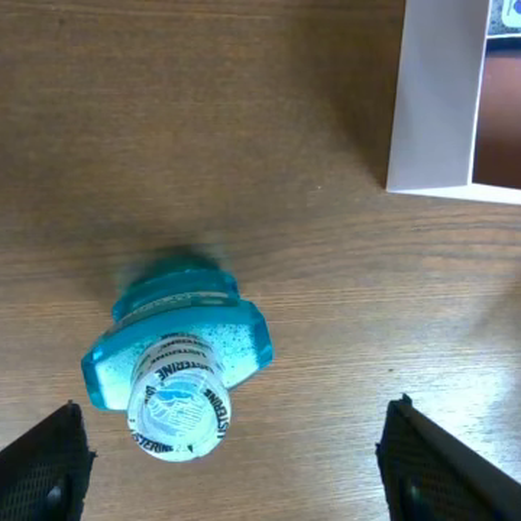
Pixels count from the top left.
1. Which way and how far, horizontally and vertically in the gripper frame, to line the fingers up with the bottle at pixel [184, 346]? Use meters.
left by 0.017 m, down by 0.021 m
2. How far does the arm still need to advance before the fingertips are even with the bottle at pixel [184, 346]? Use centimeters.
5.6 cm
